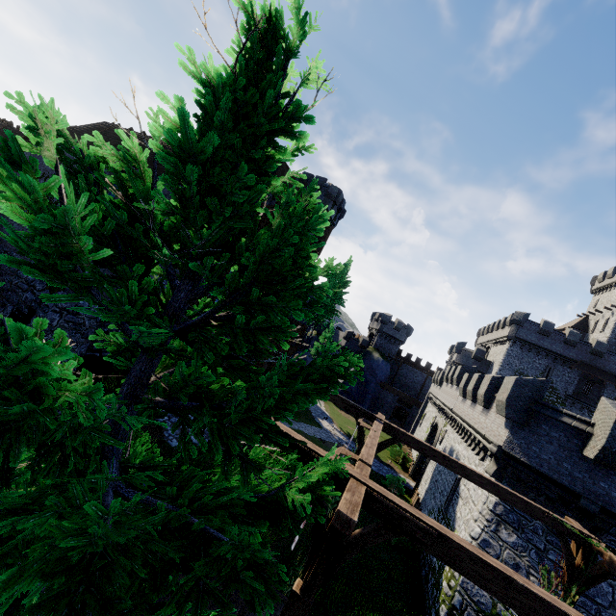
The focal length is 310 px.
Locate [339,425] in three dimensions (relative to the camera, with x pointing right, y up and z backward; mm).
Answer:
(3812, -14367, -37531)

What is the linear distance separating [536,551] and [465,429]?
861 centimetres

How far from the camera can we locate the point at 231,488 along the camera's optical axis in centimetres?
202

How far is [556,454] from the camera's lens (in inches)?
468

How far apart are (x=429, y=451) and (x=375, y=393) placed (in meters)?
45.3

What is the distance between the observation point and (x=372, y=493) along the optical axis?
454 centimetres

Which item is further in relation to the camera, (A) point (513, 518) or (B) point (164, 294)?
(A) point (513, 518)

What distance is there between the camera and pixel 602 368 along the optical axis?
38750 millimetres

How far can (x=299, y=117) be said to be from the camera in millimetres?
2395

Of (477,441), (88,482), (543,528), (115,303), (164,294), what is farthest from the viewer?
(477,441)

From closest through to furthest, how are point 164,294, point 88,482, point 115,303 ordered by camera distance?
point 88,482
point 115,303
point 164,294

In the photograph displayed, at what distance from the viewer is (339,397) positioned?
34.6 feet

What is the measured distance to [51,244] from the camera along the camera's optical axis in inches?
54.2

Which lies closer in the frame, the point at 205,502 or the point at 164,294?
the point at 205,502

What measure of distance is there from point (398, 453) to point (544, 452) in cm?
2504

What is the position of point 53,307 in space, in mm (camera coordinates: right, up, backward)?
(-11275, 21, -13641)

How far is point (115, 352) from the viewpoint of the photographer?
126 inches

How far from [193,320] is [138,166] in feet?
4.59

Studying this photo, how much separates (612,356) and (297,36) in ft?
175

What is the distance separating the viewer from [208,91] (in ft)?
6.24

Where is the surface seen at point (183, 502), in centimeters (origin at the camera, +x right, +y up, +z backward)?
(-65, -101, -160)

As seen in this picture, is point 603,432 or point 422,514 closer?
point 422,514

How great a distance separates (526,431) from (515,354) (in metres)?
34.7
